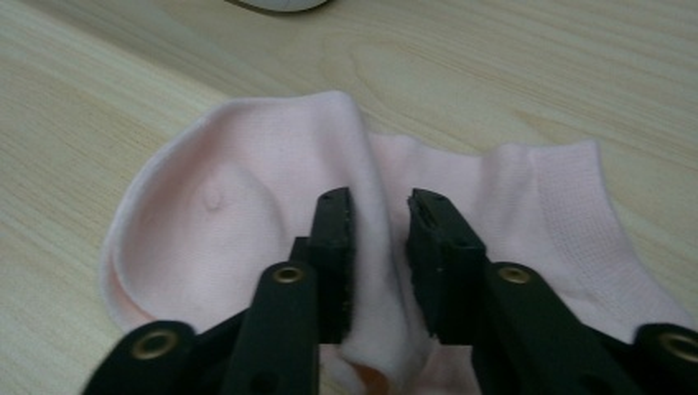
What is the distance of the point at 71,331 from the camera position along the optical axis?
0.347ft

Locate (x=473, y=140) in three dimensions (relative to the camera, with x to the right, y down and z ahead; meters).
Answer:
(0.045, -0.021, 0.130)

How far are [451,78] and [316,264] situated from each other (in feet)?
0.338

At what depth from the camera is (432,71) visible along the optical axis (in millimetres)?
142

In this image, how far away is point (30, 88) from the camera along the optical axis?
142mm

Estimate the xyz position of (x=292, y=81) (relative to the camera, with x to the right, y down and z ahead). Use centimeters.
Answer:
(-2.2, -4.6, 14.1)

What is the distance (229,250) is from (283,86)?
74 mm

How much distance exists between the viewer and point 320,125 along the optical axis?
4.46 inches

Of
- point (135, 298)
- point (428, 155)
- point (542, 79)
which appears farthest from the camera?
point (542, 79)

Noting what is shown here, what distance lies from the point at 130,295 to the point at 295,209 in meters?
0.048

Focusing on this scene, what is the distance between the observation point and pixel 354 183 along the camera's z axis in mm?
101

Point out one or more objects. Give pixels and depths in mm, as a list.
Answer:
- pink sock (247, 214): 98 mm

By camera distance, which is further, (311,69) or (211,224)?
(311,69)

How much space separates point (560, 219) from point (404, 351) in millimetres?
55

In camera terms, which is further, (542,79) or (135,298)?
(542,79)

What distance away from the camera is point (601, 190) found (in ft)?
0.363

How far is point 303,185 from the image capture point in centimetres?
10.3

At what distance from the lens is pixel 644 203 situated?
4.72 inches
